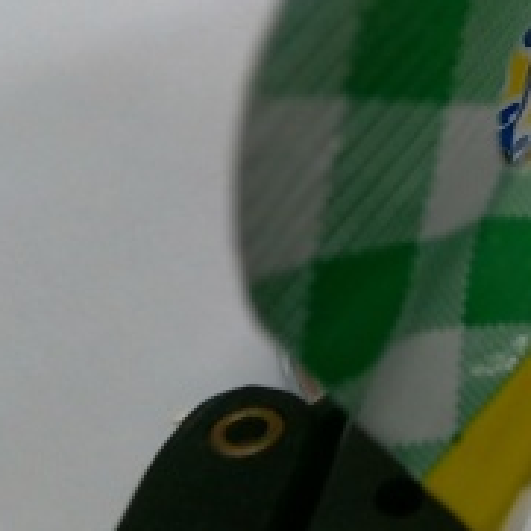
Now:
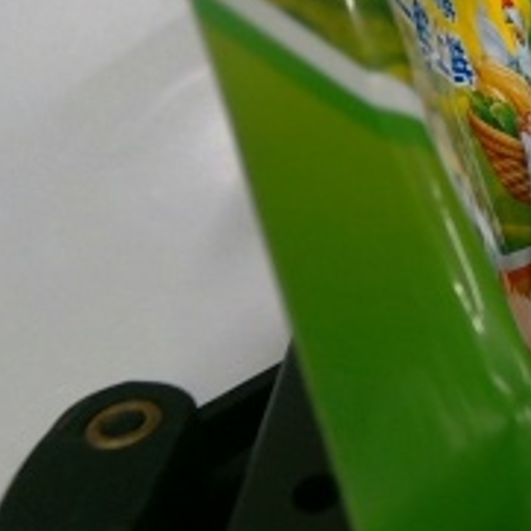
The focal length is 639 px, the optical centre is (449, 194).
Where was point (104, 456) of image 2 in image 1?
on the gripper
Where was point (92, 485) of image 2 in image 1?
on the gripper
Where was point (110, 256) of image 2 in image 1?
out of view
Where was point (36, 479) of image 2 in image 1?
on the gripper
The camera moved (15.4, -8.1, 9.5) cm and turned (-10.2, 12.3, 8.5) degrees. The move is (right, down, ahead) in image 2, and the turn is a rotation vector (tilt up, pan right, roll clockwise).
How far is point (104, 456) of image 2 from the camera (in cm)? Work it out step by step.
In image 1: it moves with the camera, so can't triangulate
Depth by eye ≈ 5.7 cm
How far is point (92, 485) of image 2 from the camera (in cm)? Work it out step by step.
In image 1: it moves with the camera, so can't triangulate
Depth by eye ≈ 5.4 cm
